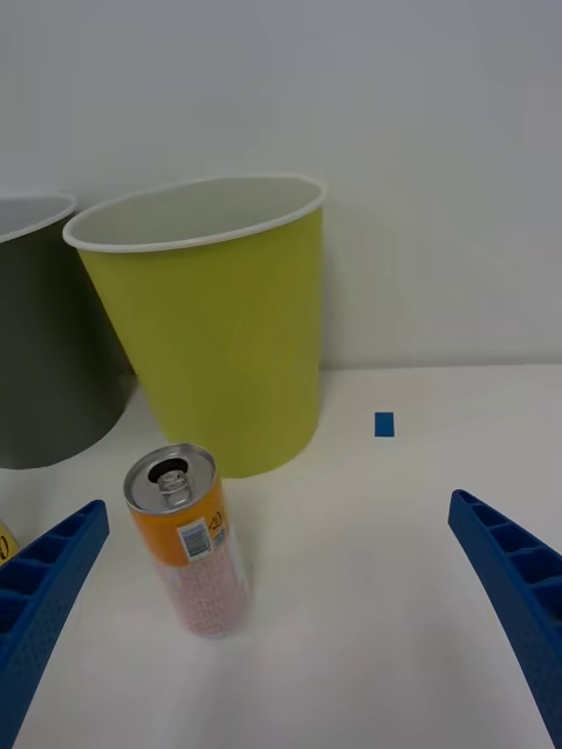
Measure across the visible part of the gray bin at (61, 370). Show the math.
Physical size ≈ 26.5 cm
Edge pixels: (63, 196), (63, 459)
Apparent size = 459 − 196 = 263 px
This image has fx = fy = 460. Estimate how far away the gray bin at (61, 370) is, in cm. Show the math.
Distance = focal length × physical size ÷ apparent size = 460 × 26.5 ÷ 263 = 46.3 cm
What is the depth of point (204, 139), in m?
0.42
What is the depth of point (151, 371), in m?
0.37
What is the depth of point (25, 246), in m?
0.36
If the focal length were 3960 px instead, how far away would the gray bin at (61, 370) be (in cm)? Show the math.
Distance = focal length × physical size ÷ apparent size = 3960 × 26.5 ÷ 263 = 399.0 cm
